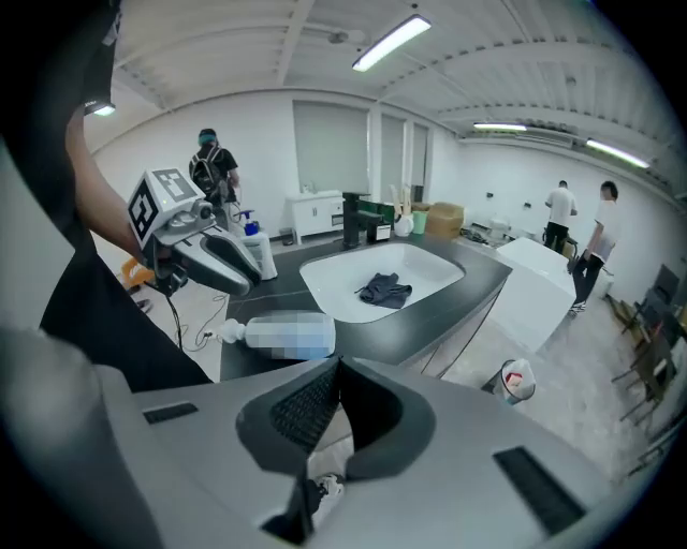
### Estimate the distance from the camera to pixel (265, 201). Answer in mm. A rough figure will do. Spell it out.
Two thousand four hundred seventy-one millimetres.

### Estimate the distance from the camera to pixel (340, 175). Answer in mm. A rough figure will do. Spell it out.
Two thousand nine hundred eighteen millimetres.

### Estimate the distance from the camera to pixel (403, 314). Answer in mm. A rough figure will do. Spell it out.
Two hundred seventy-six millimetres.

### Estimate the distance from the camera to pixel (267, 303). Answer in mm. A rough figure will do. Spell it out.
Three hundred twelve millimetres.

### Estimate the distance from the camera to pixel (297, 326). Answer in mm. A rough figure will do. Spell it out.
One hundred ninety-five millimetres.

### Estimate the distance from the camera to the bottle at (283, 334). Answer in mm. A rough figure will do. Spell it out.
One hundred ninety millimetres.

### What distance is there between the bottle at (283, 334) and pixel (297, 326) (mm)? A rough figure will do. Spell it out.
Twenty millimetres.

